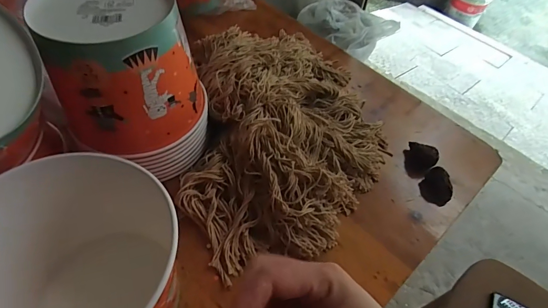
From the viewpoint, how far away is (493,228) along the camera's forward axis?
1170 millimetres

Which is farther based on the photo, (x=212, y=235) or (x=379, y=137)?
(x=379, y=137)

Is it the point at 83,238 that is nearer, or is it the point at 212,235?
the point at 83,238

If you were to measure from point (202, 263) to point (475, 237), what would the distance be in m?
1.093

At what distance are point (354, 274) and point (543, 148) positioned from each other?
1633mm

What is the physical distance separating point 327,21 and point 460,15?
1.721 metres

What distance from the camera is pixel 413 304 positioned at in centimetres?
101.2

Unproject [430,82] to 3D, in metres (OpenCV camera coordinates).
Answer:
(0.799, -0.365, 1.708)

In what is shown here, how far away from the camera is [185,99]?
14.45 inches

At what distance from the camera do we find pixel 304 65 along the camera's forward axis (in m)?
0.519

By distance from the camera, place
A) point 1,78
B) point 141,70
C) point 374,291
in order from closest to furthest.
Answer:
1. point 1,78
2. point 141,70
3. point 374,291

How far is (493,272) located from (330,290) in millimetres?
624

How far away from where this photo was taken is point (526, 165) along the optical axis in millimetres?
1308

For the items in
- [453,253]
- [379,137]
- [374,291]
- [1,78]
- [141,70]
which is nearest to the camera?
[1,78]

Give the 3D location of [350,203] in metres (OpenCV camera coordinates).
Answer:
(0.093, 0.061, 0.409)

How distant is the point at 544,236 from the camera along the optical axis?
115.5 cm

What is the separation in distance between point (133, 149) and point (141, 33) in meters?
0.129

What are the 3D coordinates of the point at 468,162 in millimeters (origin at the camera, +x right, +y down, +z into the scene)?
(270, 12, 466)

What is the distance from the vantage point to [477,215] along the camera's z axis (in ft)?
3.852

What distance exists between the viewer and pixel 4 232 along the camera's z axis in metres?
0.268

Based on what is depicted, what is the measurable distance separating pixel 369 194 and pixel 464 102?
5.052ft

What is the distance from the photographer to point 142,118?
33.9 centimetres

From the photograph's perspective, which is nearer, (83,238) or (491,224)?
(83,238)
